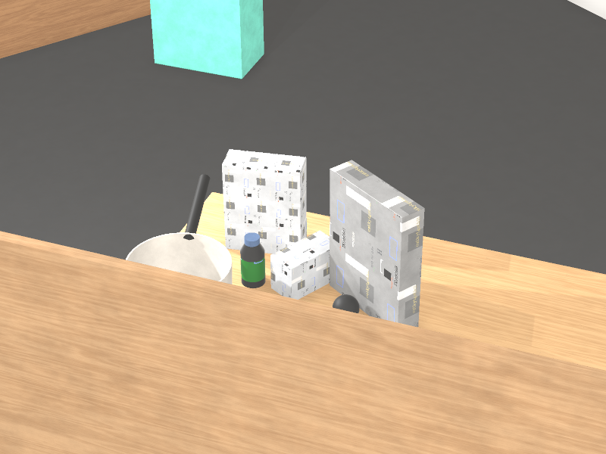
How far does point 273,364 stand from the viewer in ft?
6.329

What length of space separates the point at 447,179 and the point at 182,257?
2.166 m

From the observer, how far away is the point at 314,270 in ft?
8.731

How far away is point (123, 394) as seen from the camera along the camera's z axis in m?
2.078

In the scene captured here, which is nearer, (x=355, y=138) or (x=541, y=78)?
(x=355, y=138)

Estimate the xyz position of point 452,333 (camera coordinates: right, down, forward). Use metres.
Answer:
(0.279, 0.199, 2.580)

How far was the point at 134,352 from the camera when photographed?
6.624ft

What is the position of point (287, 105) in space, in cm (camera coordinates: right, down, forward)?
(-5.8, -45.2, 514.1)

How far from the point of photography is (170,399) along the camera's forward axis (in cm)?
204.6

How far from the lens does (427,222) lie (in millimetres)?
4498

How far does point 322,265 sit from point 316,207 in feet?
6.270

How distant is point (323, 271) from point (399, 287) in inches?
8.81

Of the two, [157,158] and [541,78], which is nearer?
[157,158]

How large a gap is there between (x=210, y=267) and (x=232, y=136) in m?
2.318

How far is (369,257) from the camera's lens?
255.0 centimetres

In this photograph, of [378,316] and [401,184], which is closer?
[378,316]

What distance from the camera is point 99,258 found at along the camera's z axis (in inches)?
77.02
